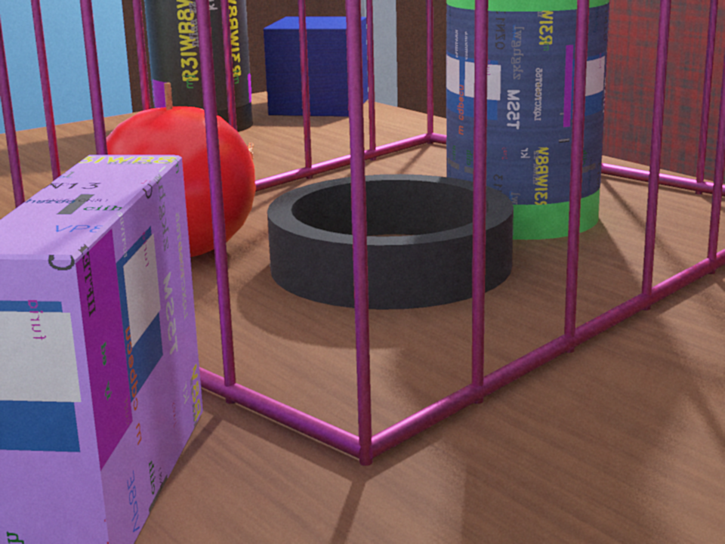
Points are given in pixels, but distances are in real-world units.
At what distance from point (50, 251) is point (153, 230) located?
51 millimetres

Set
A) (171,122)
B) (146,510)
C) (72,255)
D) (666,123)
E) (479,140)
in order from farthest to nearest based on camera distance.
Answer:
(666,123)
(171,122)
(479,140)
(146,510)
(72,255)

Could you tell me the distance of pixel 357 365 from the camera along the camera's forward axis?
0.282 metres

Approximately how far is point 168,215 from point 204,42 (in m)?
0.047

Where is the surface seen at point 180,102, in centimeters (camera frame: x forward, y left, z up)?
(64.8, 10.6, 9.9)

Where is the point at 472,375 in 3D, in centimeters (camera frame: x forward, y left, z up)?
(32.0, -3.2, -3.0)

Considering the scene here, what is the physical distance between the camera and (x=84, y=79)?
103.6cm

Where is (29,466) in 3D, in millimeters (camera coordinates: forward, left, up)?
(236, 71, -41)

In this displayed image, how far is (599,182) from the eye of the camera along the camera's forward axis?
474 millimetres

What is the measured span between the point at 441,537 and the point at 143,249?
0.097m

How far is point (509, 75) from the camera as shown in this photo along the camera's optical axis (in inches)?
17.31

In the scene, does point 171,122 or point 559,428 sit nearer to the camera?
point 559,428

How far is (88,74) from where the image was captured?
13.04 inches

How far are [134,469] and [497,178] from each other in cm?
24.0

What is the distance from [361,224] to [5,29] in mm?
804

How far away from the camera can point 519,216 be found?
0.458 m

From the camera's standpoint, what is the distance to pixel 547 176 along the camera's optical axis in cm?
45.2

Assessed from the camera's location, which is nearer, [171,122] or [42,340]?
[42,340]

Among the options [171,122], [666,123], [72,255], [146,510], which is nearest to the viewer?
[72,255]

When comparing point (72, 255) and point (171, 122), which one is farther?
point (171, 122)

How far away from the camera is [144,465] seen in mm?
266

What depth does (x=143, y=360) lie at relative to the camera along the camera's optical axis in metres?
0.264

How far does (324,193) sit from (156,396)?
0.637 ft
